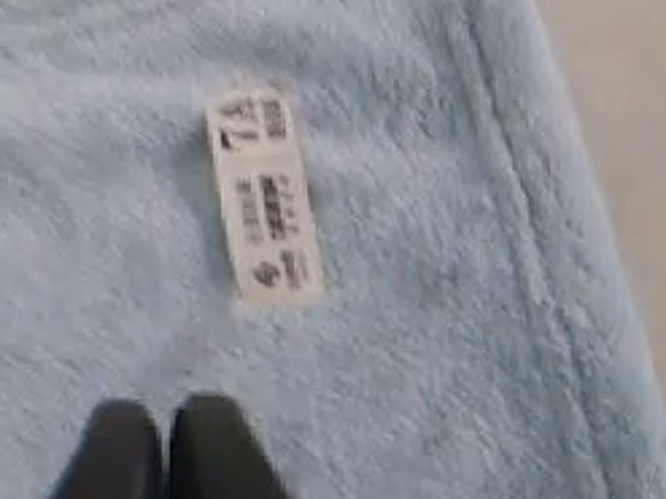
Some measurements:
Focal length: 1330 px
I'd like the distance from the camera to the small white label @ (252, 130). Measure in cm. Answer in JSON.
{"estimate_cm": 32.0}
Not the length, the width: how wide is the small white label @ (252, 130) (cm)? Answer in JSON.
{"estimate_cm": 2.0}
